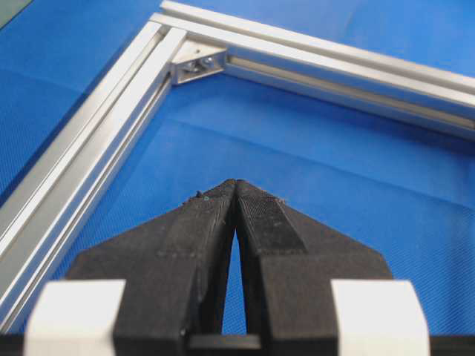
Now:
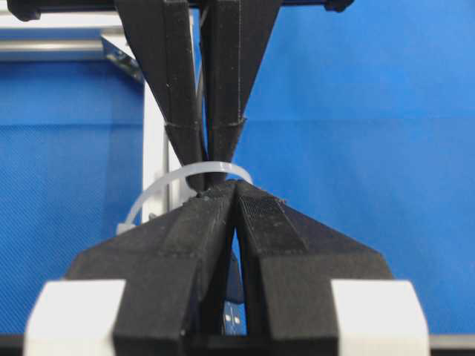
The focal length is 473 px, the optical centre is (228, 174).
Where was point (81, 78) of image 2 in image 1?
[445, 152]
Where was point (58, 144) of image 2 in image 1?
[428, 218]
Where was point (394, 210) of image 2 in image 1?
out of view
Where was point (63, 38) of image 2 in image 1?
[437, 108]
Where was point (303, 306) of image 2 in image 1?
on the gripper
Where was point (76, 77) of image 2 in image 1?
[440, 149]
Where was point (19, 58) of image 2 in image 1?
[386, 114]
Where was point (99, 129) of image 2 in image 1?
[468, 214]
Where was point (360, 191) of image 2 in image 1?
out of view
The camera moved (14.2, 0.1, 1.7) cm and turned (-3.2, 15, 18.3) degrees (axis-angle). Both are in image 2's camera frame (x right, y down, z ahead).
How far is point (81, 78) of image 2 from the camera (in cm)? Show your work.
Same point in image 1: (445, 152)
Lens distortion: small
Without the rotation = (445, 152) rotated by (3.2, -15, -18.3) degrees = (291, 85)
Parallax in x = 291 − 81 = 210 px
Pixels from centre = 291 − 228 = 63 px
Depth = (focal length × move right − pixels from centre × move ahead) / parallax = (473 × 14.2 − 63 × 1.7) / 210 = (6716.6 − 107.1) / 210 = 6609.5 / 210 = 31.5 cm
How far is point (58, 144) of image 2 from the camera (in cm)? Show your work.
Same point in image 1: (428, 218)
Lens distortion: small
Without the rotation = (428, 218) rotated by (3.2, -15, -18.3) degrees = (295, 148)
Parallax in x = 295 − 58 = 237 px
Pixels from centre = 295 − 228 = 67 px
Depth = (focal length × move right − pixels from centre × move ahead) / parallax = (473 × 14.2 − 67 × 1.7) / 237 = (6716.6 − 113.9) / 237 = 6602.7 / 237 = 27.9 cm
